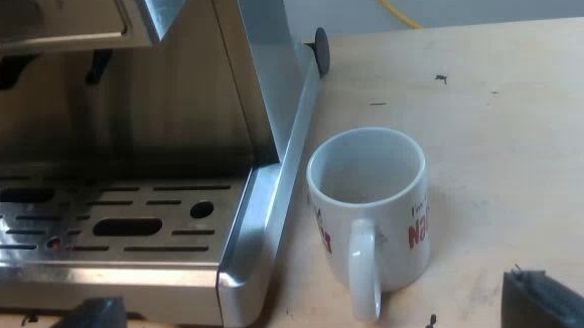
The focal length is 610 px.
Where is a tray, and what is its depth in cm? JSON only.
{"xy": [123, 208], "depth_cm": 49.0}
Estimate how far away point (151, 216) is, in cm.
47.7
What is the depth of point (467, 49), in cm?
67.5
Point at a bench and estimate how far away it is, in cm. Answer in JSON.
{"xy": [495, 118], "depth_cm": 58.3}
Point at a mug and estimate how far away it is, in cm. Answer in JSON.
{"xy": [368, 208], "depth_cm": 39.5}
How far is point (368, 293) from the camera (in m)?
0.39
